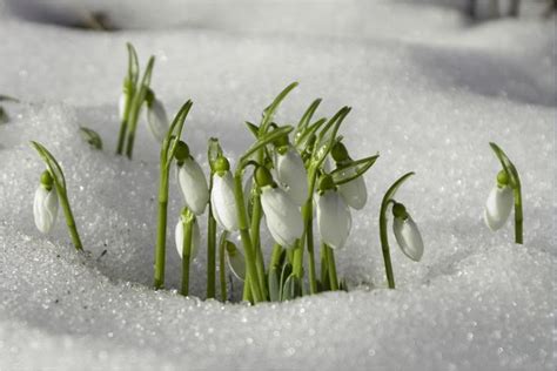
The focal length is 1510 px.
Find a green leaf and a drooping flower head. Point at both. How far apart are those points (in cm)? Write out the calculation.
Green leaf: at (264, 142), depth ≈ 45.9 cm
Drooping flower head: at (279, 210), depth ≈ 46.9 cm
Offset across the image ≈ 2.1 cm
Depth offset = 46.9 - 45.9 = 1.0 cm
Total distance = √(offset across the image² + depth offset²) = √(2.1² + 1.0²) = 2.3 cm
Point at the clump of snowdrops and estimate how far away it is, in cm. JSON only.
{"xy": [261, 199], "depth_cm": 47.1}
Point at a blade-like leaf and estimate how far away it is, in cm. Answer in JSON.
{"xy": [353, 169], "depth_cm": 49.2}
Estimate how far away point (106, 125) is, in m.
0.68
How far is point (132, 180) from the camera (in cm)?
61.1
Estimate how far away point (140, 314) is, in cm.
48.8
